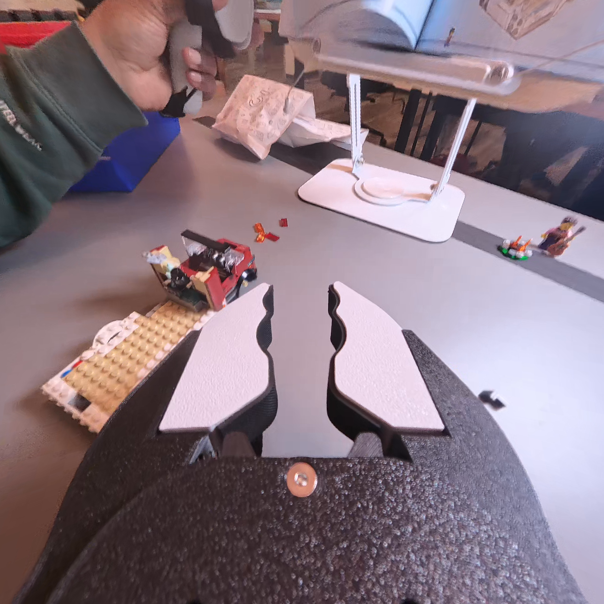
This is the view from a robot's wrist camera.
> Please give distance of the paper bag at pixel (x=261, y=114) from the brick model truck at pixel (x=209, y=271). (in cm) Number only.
39.0
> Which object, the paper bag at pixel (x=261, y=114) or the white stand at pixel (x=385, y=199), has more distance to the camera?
paper bag
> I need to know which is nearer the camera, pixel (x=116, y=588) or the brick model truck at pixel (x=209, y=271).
pixel (x=116, y=588)
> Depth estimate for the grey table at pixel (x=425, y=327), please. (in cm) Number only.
23.8
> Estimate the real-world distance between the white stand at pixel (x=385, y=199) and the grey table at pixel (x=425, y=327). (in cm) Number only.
21.5
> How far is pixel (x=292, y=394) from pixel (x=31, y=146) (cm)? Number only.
30.6
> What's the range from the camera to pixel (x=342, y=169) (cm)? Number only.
44.0
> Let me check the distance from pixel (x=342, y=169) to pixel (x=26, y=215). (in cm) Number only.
41.7
